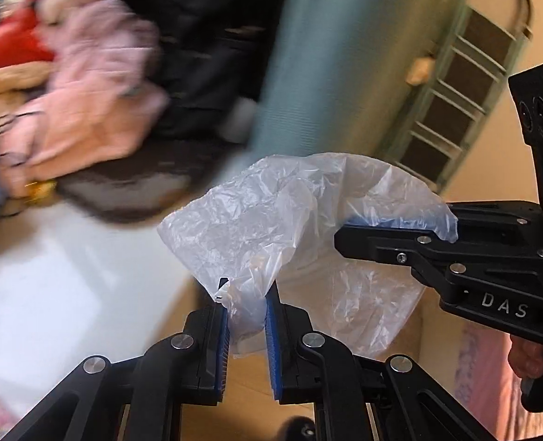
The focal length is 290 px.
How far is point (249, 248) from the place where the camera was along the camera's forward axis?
13.1 cm

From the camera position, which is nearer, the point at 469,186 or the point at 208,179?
the point at 208,179

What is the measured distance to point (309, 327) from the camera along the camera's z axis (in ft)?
0.29

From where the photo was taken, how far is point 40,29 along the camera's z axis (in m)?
0.32

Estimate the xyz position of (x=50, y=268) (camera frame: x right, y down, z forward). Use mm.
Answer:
(-289, 66, 292)

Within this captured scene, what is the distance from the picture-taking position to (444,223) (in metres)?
0.13

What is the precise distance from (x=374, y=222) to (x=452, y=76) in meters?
1.29

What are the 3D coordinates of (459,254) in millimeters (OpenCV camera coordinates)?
(73, 13, 94)

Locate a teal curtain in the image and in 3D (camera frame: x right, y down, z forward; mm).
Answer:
(324, 29), at (47, -158, 198)

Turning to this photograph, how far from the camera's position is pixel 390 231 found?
0.13 meters

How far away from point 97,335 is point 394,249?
317 millimetres

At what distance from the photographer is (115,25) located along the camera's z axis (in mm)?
347

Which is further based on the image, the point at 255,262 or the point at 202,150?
the point at 202,150

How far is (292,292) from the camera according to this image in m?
0.14

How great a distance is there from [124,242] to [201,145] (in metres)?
0.20

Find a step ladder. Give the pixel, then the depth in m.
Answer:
[463,84], 0.968 m

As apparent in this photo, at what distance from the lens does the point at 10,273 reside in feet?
0.86

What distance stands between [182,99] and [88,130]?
162mm

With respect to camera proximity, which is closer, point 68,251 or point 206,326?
point 206,326
